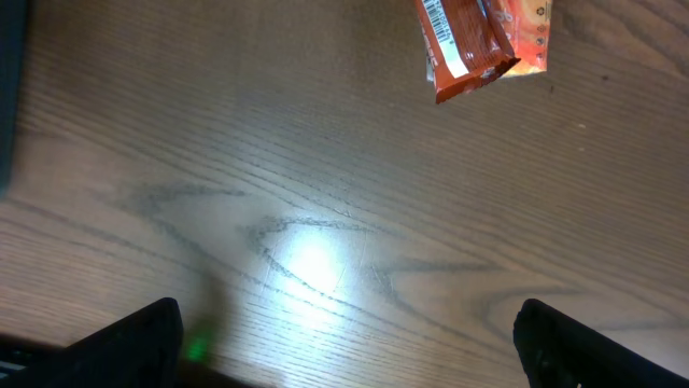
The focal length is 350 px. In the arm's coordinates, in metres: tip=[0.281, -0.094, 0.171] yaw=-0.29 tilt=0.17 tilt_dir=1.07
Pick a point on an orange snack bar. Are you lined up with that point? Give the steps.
Orange snack bar: pixel (472, 57)
Spot straight below the gripper: (337, 171)
Gap right in the picture ≈ 0.076 m
Gap up in the picture ≈ 0.078 m
Picture right, in the arm's axes = (cos(yaw), sin(yaw)) = (cos(-0.29), sin(-0.29)) = (0.958, -0.286)
Picture up, in the arm's axes = (-sin(yaw), cos(yaw)) = (0.286, 0.958)
Move = gap right × picture right + gap up × picture up = 0.076 × (0.958, -0.286) + 0.078 × (0.286, 0.958) = (0.095, 0.053) m
Goal = tip + move = (0.281, -0.094) + (0.095, 0.053) = (0.376, -0.041) m
Length of the move = √(0.095² + 0.053²) = 0.109 m
Lined up (within 0.02 m)? 0.109 ≥ 0.02, so no
